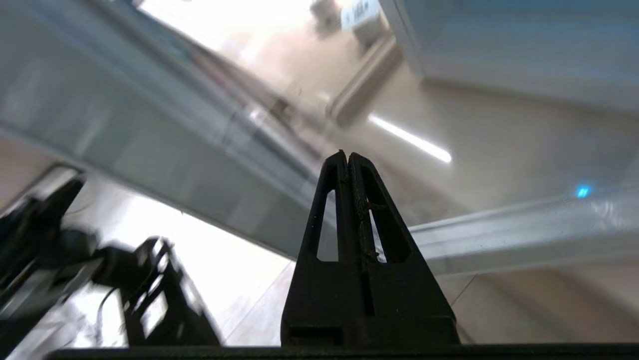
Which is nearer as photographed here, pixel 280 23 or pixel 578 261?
pixel 578 261

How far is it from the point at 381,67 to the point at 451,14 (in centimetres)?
11.6

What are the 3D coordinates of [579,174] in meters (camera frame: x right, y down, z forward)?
(0.245, -0.006, 0.305)

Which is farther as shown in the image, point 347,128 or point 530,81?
point 347,128

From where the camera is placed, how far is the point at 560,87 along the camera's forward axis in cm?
31.2

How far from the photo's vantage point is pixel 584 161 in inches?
12.09

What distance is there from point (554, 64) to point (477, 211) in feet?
0.53

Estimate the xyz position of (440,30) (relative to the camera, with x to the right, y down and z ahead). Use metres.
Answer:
(0.146, -0.184, 0.397)

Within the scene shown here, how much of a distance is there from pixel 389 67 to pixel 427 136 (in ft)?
0.46

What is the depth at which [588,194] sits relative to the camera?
0.29m

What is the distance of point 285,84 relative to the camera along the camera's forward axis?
0.65 m

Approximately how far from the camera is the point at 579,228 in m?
0.29

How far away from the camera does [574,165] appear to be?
1.019ft

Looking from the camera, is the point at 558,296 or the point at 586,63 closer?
the point at 586,63

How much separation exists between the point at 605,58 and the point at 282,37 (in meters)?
0.61

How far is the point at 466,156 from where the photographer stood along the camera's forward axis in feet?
1.23

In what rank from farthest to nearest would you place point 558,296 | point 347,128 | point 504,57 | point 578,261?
point 558,296 > point 347,128 > point 504,57 > point 578,261

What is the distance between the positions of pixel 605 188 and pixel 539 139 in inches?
2.95

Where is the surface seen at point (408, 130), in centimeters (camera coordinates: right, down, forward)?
(11.8, -6.8, 43.7)

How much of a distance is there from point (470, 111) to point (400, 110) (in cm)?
9.7

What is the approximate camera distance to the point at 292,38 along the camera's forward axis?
72.0 centimetres

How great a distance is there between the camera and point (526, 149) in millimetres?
341

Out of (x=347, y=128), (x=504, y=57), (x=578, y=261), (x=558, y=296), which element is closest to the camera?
(x=578, y=261)
